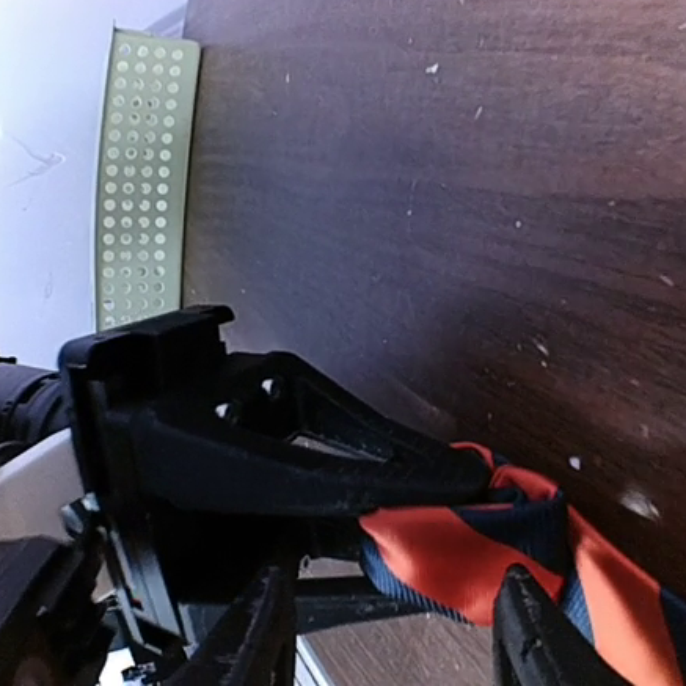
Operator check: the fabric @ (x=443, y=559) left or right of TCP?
Hmm, right.

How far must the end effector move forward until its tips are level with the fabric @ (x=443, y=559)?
I'd say 1.2 centimeters.

